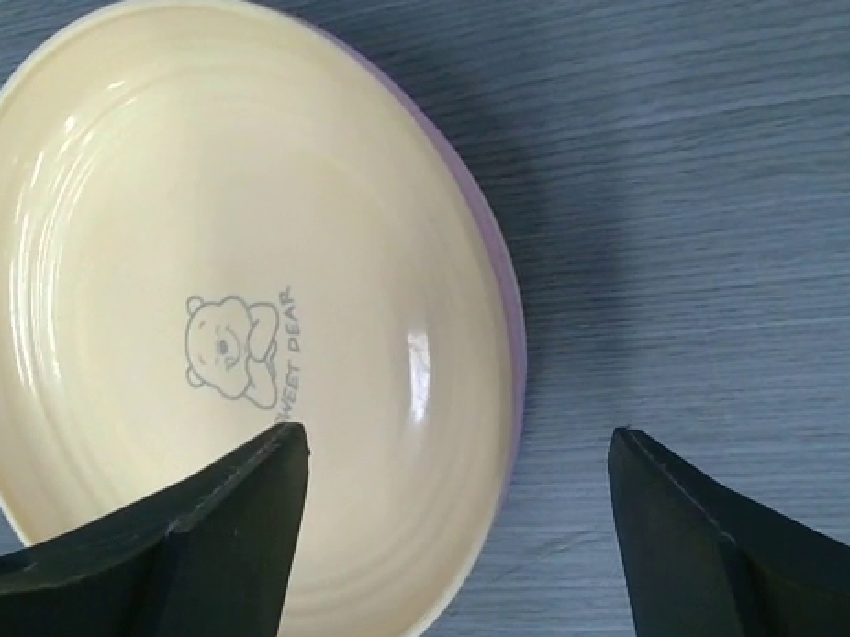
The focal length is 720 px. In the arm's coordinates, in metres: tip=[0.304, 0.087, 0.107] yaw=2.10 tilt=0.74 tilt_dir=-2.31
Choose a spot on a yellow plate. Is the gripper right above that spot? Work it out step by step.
Yellow plate: pixel (228, 320)
Spot straight below the gripper: (501, 394)
Offset right in the picture ≈ -0.094 m
Offset up in the picture ≈ 0.015 m
Picture right, in the arm's axes = (cos(yaw), sin(yaw)) = (cos(2.10), sin(2.10)) = (-0.505, 0.863)
Picture up, in the arm's axes = (-sin(yaw), cos(yaw)) = (-0.863, -0.505)
Move = offset right * picture right + offset up * picture up = -0.094 * (-0.505, 0.863) + 0.015 * (-0.863, -0.505) = (0.035, -0.089) m
New position = tip + move = (0.304, 0.087) + (0.035, -0.089) = (0.339, -0.002) m
Distance to move = sqrt(0.035^2 + (-0.089)^2) = 0.096 m
Lined up (within 0.02 m)? 0.096 >= 0.02, so no
